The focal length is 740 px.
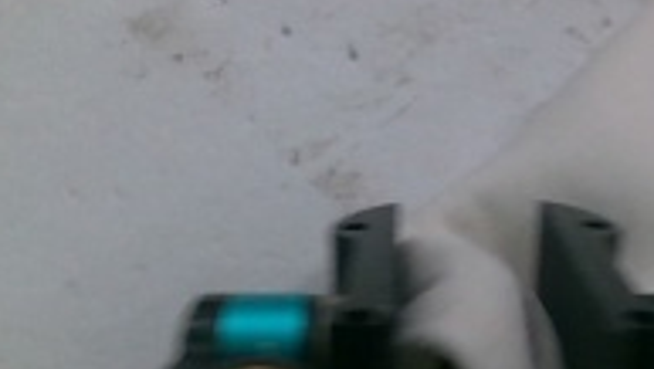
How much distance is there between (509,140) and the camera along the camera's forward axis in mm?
133

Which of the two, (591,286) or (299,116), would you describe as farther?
(299,116)

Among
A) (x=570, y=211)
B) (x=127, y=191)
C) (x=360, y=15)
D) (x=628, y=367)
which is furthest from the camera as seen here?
(x=360, y=15)

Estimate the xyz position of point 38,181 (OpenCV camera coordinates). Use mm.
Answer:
(-48, 0, 130)

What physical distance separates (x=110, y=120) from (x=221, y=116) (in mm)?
20

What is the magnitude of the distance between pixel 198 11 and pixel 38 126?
3.9cm

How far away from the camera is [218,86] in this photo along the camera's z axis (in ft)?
0.470

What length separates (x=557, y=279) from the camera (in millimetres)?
91

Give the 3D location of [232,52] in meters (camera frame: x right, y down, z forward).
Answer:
(-0.018, -0.025, 0.149)

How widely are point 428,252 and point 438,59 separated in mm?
62

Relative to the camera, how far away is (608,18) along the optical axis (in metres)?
0.158

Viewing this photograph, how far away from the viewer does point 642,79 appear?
13.2 centimetres

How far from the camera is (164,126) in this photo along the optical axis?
0.138 meters

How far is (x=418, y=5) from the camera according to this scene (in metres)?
0.158

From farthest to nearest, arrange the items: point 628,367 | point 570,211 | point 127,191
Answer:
point 127,191 > point 570,211 > point 628,367

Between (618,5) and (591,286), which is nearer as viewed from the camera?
(591,286)

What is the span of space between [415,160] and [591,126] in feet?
0.103

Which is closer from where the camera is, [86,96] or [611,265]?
[611,265]

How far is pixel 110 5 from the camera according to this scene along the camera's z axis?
155 mm

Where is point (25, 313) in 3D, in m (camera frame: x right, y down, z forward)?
(-0.045, 0.020, 0.115)

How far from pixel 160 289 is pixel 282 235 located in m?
0.021

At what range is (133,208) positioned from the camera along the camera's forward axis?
12.7 cm
